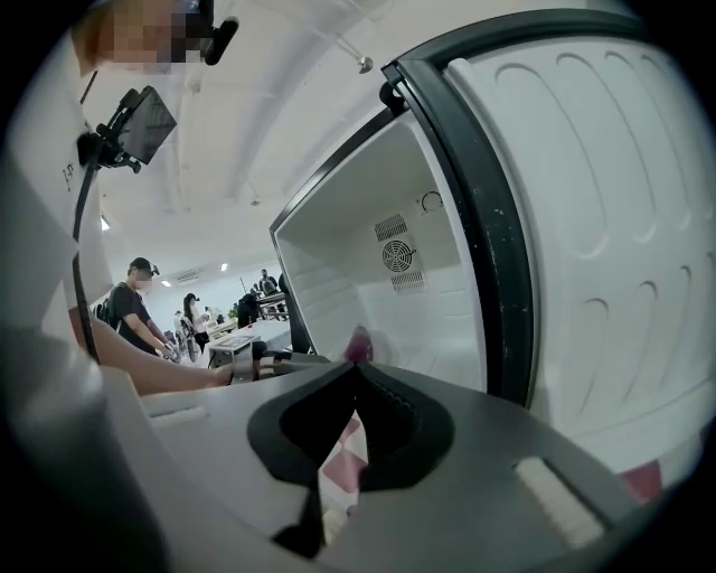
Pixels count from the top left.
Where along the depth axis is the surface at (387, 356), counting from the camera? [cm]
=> 46.3
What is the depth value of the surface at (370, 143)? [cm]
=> 18.2
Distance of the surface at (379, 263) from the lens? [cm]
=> 48.3
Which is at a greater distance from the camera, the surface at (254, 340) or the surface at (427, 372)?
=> surface at (427, 372)
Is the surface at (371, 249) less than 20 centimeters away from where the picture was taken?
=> No
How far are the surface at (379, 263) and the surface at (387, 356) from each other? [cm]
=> 27.1
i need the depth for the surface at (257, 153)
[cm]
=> 248.1
